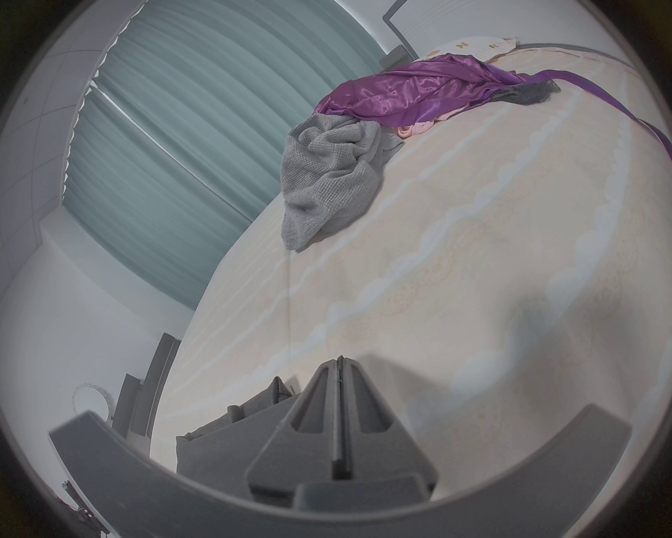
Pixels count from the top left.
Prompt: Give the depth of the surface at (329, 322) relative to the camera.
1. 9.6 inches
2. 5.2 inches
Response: 2.

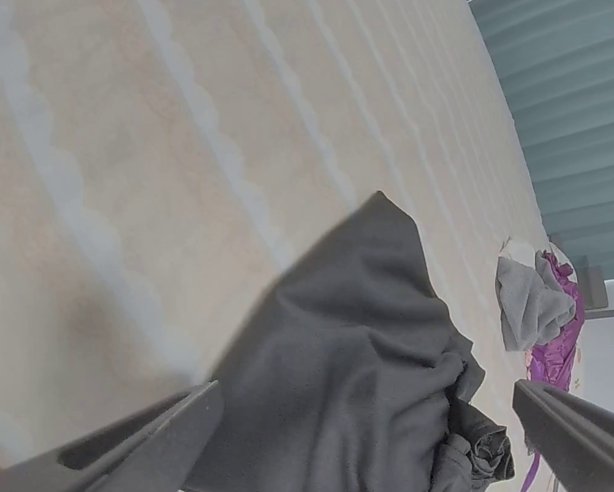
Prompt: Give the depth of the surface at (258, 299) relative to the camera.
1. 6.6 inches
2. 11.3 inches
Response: 1.

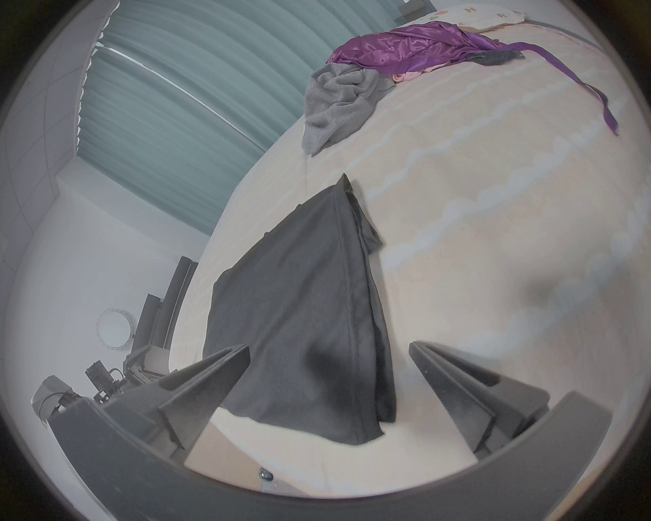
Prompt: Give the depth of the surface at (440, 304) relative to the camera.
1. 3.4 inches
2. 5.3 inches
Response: 1.

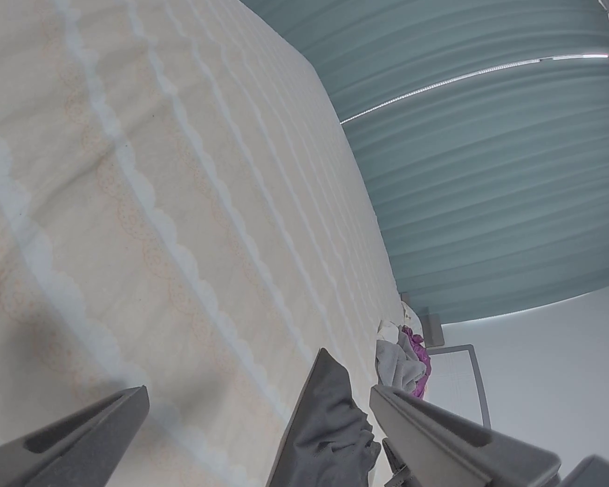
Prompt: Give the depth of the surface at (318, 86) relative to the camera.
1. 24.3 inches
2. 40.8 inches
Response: 2.

